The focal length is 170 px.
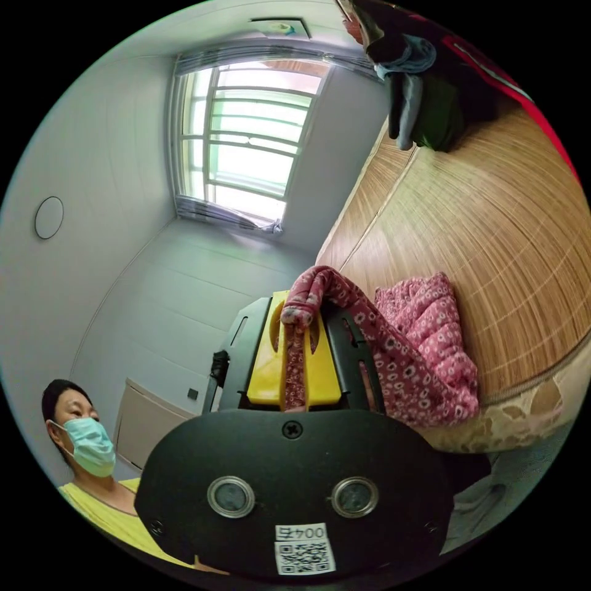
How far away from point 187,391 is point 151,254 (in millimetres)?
1970

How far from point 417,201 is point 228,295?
77.69 inches

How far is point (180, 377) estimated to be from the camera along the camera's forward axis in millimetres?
1373

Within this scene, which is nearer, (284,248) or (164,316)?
(164,316)

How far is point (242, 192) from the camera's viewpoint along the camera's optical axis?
7.129 ft

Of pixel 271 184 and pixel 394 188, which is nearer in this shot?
pixel 394 188

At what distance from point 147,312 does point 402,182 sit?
2.48 meters

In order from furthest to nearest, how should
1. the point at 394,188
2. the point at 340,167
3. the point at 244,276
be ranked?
the point at 244,276 > the point at 340,167 > the point at 394,188

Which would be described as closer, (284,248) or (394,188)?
(394,188)

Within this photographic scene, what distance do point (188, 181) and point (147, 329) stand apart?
234.4 cm

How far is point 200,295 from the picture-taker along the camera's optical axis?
1.85 meters

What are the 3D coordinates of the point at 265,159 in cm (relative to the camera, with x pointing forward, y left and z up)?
(177.8, 41.4, 183.7)

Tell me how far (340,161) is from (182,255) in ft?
7.69

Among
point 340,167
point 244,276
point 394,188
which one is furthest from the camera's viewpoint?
point 244,276

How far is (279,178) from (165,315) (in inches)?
88.29

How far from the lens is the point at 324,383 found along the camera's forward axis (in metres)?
0.07

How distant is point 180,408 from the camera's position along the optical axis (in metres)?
1.23

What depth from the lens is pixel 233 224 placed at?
243.7cm

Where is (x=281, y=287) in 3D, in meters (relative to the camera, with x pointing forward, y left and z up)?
(2.214, 0.205, 0.179)

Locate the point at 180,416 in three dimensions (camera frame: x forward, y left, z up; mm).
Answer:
(1196, 1112, -1105)

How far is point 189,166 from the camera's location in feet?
6.11

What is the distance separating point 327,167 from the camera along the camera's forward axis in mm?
1600

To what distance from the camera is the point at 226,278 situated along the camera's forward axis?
6.766ft
